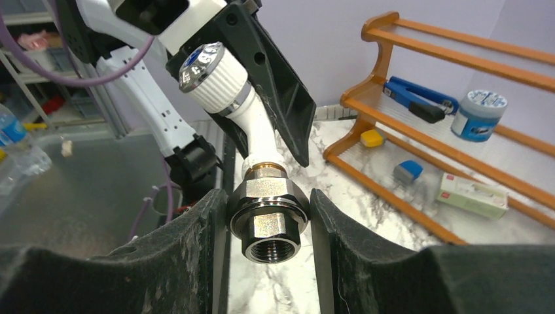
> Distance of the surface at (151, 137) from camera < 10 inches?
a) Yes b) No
b
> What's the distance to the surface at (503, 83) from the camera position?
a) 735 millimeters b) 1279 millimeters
a
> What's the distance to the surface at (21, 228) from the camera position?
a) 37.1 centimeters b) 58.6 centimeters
b
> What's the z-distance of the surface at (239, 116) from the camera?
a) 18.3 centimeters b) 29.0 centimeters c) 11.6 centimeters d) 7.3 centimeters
a
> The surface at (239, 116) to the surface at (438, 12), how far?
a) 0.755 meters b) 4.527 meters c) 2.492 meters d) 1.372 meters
a
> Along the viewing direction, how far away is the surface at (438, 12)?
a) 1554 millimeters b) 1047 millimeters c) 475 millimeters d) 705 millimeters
d
